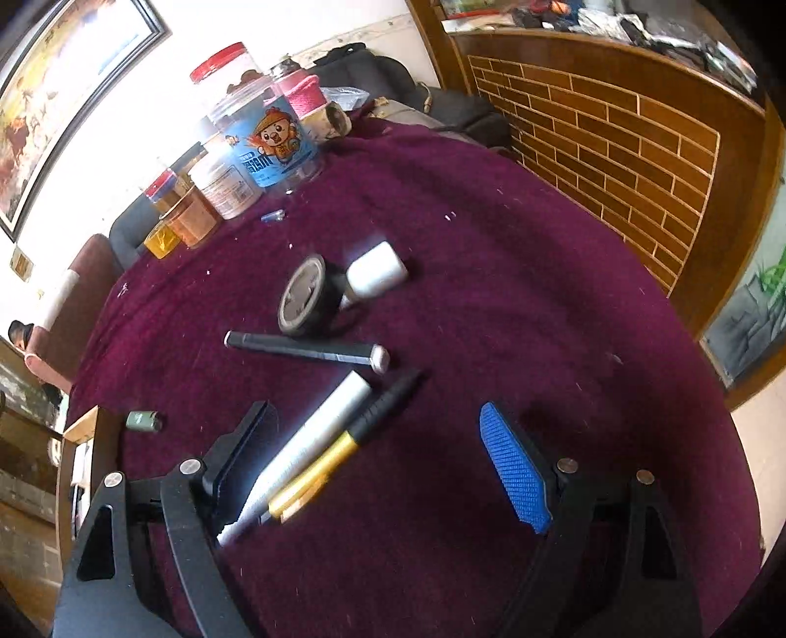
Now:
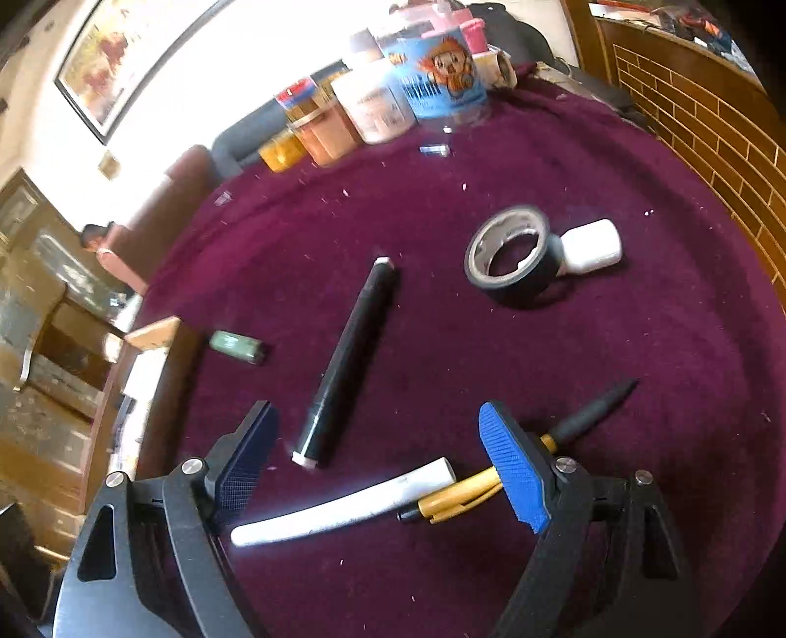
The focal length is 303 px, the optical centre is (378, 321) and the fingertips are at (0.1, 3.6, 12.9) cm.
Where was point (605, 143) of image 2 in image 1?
[407, 164]
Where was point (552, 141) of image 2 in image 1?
[364, 179]
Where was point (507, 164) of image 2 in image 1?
[327, 213]
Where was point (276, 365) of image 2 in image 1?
[171, 429]
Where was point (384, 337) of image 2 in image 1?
[237, 388]
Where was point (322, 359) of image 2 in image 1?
[199, 416]
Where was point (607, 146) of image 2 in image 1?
[410, 166]
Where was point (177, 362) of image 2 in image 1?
[104, 446]
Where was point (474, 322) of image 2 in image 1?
[295, 359]
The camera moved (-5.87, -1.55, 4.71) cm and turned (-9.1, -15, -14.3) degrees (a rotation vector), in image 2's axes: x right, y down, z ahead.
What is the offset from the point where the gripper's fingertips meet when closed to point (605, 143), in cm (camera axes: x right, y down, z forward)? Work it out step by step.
In image 1: (407, 164)
Lens distortion: too large to triangulate
Depth ≈ 16.5 cm
Right of the camera ≈ 19.0 cm
Down from the camera ≈ -14.9 cm
From the fingertips = (right, down, depth) - fingertips = (19.0, -14.9, 16.5) - (0.1, 3.6, 12.9) = (18.9, -18.5, 3.6) cm
Would closing now pinch that exact spot? no
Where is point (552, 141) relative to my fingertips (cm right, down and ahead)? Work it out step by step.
In image 1: (364, 179)
Lens distortion: too large to triangulate
Depth ≈ 20.8 cm
Right of the camera ≈ 16.1 cm
Down from the camera ≈ -16.6 cm
From the fingertips = (right, down, depth) - fingertips = (16.1, -16.6, 20.8) - (0.1, 3.6, 12.9) = (16.0, -20.2, 7.9) cm
Would closing now pinch that exact spot? no
